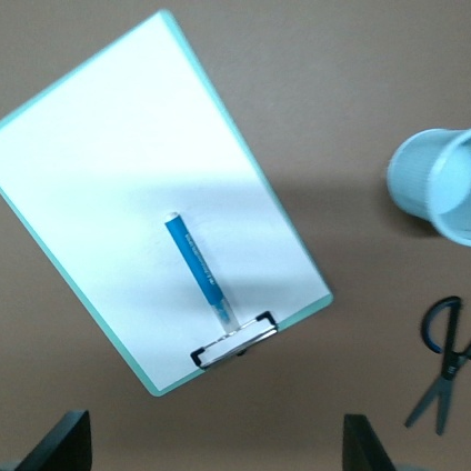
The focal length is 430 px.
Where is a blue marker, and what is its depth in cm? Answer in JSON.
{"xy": [188, 249], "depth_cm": 40.8}
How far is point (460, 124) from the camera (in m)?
0.392
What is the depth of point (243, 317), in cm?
44.1
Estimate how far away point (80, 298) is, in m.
0.435
